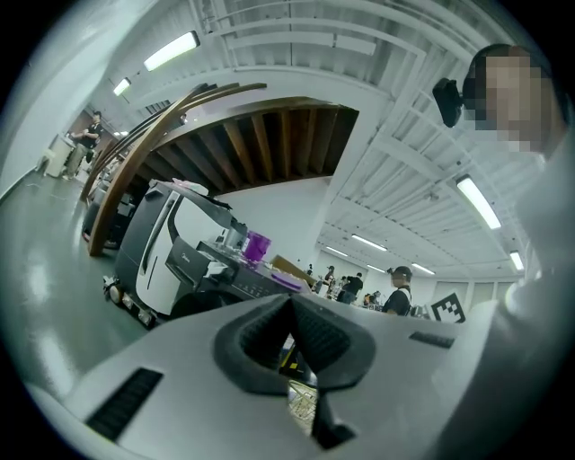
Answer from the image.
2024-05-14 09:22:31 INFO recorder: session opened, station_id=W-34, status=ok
Q1. So is the spot at [258, 239] further from the camera than 550 mm, would you say?
A1. yes

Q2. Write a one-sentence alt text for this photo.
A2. A fisheye view past a dark gripper shows a large indoor space with a wooden staircase, a grey and white machine and several people.

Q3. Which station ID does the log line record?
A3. W-34

Q4. What is the depth value of the spot at [246, 222]?
A4. The depth at the spot at [246, 222] is 2035 mm.

Q5. Camera distance of the spot at [287, 178]?
A5. From the lens, the spot at [287, 178] is about 2131 mm away.

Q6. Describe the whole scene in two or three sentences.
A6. A wide-angle camera looks past a gripper into a bright indoor space with a smooth floor and exposed beams overhead. The underside of a wooden staircase rises behind a grey and white machine with a bright purple item nearby. People are in the background, and a person with a blurred-out face is close to the camera at the upper right.

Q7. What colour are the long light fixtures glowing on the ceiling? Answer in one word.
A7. White

Q8. Identify whichever of the spot at [233, 165] and the spot located at [257, 244] lies farther from the camera.
A8. Of the spot at [233, 165] and the spot located at [257, 244], the one sitting further away is the spot at [233, 165].

